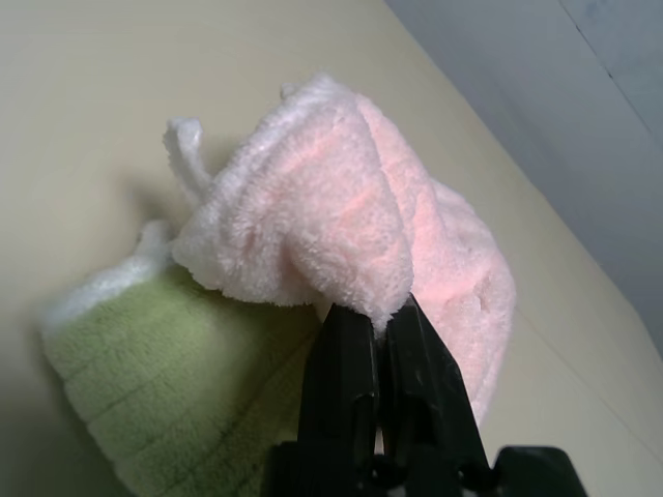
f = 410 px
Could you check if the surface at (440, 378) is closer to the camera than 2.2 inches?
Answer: no
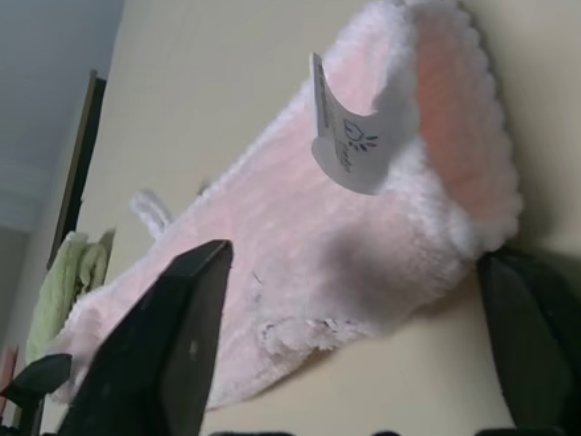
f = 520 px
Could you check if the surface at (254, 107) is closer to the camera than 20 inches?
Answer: yes
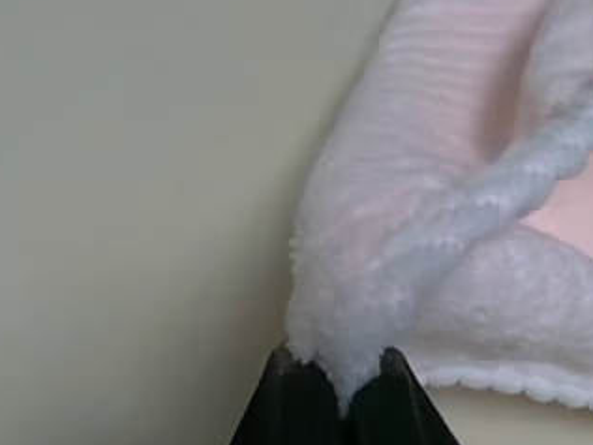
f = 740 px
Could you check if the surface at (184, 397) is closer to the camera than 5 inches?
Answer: no
